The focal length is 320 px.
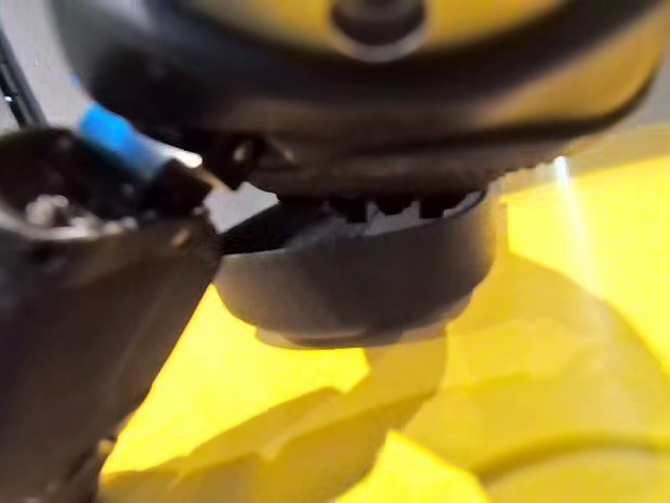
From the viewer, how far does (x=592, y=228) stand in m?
0.16

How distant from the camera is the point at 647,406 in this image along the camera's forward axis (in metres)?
0.07

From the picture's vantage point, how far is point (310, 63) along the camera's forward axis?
46mm

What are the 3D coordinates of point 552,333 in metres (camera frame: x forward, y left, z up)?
(0.099, -0.065, -0.024)

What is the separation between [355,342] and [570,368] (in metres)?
0.06

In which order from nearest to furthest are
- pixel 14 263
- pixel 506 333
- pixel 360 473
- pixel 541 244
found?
pixel 14 263
pixel 360 473
pixel 506 333
pixel 541 244

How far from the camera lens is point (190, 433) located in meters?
0.10

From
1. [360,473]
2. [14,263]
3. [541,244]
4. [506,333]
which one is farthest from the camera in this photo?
[541,244]

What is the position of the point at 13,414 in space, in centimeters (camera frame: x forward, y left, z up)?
(4.7, 5.0, -2.4)

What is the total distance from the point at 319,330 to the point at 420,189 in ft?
0.20

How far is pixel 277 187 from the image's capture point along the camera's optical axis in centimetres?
7.4

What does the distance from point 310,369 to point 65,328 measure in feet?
0.27

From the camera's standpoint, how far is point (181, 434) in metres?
0.10

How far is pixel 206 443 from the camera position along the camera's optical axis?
9.7 centimetres

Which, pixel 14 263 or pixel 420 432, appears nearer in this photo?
pixel 14 263

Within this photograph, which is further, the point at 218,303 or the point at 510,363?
the point at 218,303

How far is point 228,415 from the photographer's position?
108mm

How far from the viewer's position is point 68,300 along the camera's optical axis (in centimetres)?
4.6

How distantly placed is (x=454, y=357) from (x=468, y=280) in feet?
0.10

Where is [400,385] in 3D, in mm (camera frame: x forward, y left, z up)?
(96, -18, -39)

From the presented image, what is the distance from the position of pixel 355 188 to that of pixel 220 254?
3.4 centimetres

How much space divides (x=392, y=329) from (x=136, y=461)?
87 millimetres

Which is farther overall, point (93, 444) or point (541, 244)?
point (541, 244)
